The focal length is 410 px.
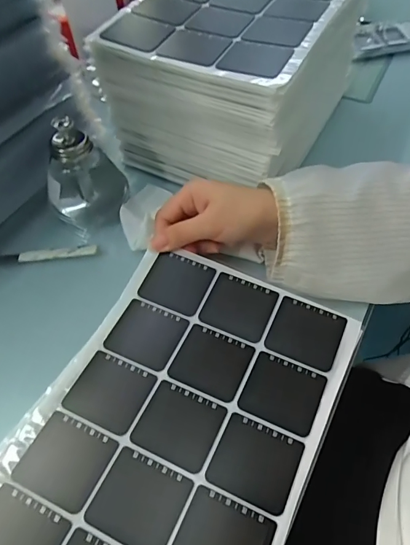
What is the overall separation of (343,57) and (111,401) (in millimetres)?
467

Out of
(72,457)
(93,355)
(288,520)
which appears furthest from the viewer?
(93,355)

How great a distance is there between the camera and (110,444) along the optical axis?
0.285m

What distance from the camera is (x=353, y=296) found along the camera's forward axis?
353 millimetres

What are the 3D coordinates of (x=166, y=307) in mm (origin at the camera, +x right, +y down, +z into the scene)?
(-32, 30, 347)

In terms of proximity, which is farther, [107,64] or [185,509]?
[107,64]

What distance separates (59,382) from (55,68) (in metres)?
0.330

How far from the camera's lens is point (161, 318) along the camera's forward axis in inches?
13.47

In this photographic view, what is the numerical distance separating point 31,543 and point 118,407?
0.092 metres

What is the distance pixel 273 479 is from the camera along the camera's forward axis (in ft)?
0.871

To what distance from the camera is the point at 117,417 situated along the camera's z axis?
297mm

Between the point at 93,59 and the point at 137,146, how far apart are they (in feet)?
0.315

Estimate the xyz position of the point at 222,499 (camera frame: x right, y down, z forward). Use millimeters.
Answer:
(12, 147, 260)

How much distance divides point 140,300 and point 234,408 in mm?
122

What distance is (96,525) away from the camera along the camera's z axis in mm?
257

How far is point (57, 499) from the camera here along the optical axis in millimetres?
268

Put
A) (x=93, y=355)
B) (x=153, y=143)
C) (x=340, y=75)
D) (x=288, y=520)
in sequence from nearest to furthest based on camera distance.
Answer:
(x=288, y=520)
(x=93, y=355)
(x=153, y=143)
(x=340, y=75)

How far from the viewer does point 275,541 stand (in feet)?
0.803

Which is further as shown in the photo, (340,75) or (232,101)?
(340,75)

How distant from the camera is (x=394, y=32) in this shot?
0.618 m

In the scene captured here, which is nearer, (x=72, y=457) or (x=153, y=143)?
(x=72, y=457)

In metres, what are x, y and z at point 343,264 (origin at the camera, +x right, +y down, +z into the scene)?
(0.119, -0.007, 0.341)
